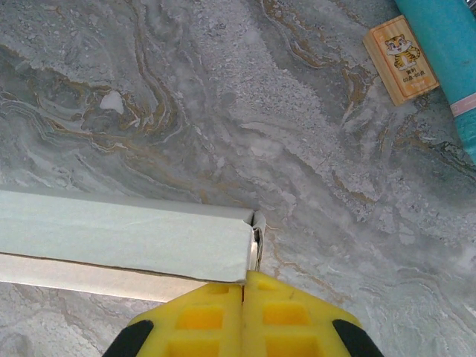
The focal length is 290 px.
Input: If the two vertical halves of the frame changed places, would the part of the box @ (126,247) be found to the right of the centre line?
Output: yes
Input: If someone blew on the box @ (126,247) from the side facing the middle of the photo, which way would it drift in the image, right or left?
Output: left
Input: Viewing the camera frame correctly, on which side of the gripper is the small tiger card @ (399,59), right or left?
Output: right
